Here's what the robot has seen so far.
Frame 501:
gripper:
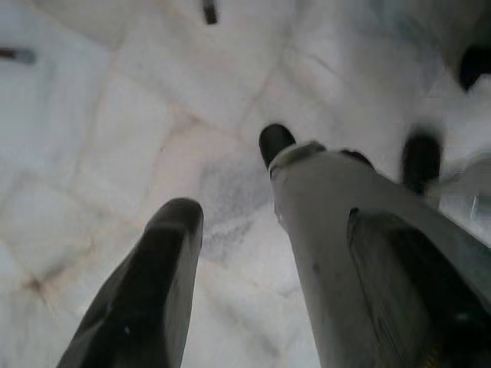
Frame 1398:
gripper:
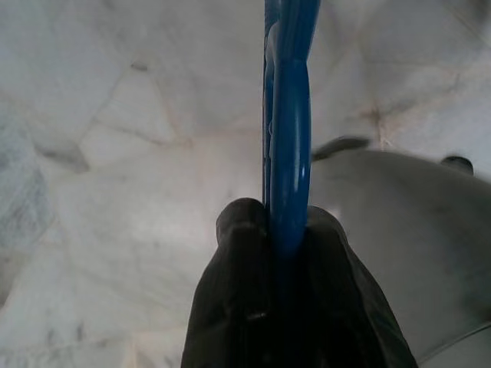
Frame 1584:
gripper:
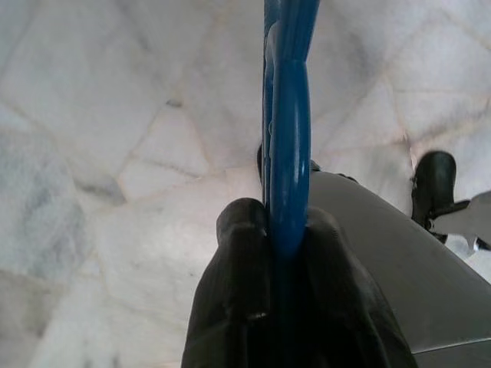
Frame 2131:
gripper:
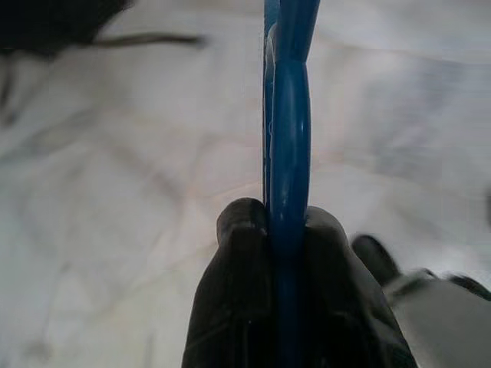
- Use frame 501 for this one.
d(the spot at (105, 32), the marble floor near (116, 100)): 12 cm
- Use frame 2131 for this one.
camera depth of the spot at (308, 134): 7 cm
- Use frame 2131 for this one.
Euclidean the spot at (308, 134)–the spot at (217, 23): 83 cm
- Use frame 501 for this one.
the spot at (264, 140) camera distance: 60 cm
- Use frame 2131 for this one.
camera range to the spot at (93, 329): 80 cm
